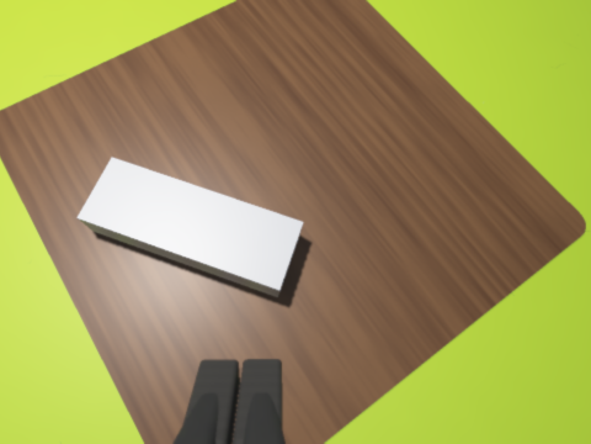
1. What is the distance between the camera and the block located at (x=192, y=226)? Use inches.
7.8
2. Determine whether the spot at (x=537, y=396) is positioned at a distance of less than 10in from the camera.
yes
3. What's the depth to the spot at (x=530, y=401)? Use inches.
7.9
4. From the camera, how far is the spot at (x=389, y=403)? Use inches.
7.7
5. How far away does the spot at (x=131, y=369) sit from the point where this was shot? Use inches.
7.5
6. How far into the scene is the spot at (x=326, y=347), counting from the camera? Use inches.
7.9
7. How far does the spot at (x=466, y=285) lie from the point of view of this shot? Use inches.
8.6
